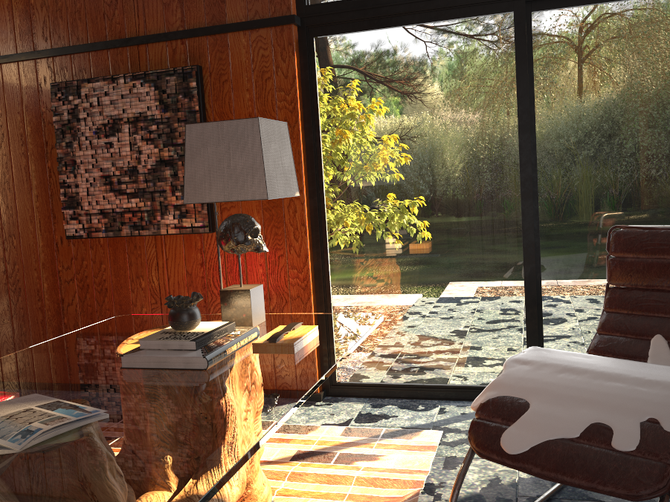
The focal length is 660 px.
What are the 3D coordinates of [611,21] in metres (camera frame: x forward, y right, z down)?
(2.97, 1.26, -1.05)

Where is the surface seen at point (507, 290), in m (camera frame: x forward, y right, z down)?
(3.21, 0.84, 0.19)

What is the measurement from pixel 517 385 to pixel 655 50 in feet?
6.07

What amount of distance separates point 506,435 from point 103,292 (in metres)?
2.64

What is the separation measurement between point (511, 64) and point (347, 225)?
111cm

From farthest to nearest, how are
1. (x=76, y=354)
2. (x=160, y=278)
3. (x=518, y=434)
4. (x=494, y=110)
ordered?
(x=160, y=278), (x=494, y=110), (x=76, y=354), (x=518, y=434)

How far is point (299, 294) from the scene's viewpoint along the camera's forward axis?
11.2ft

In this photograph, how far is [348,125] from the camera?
3.33 m

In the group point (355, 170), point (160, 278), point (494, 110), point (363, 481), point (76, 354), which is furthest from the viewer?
point (160, 278)

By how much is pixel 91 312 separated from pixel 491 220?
2303mm

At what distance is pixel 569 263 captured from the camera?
124 inches

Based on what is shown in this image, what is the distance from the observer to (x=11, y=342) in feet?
13.1

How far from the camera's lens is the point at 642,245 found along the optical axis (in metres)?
2.57

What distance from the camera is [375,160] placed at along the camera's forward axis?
3.31 m

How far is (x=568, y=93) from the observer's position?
3.06 meters

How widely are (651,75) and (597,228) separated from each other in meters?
0.73

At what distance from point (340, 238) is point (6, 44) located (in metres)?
2.23

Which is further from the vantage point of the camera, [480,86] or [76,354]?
[480,86]

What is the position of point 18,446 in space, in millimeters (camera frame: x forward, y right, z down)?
(1358, -645, 400)

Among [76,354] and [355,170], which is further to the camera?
[355,170]

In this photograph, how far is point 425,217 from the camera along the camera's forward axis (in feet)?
10.7

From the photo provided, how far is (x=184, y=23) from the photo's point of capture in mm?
3431

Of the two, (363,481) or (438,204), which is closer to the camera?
(363,481)
